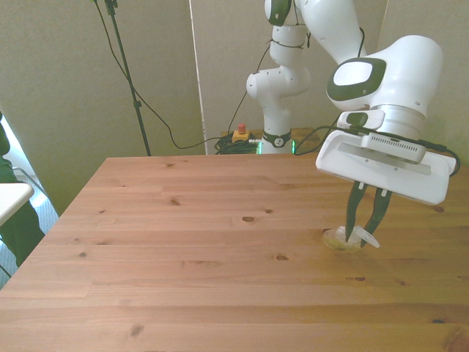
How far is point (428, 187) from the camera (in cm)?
43.7
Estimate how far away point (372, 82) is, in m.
0.469
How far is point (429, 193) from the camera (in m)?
0.436
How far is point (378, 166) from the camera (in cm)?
46.1
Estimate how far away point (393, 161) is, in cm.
45.8
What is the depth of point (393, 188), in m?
0.451
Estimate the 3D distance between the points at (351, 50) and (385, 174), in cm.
33.1
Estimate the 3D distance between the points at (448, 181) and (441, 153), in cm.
4.8
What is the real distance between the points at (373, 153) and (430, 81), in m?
0.133
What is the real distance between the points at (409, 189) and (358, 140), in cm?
10.7
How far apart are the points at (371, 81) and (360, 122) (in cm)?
7.2
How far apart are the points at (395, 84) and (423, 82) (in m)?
0.038
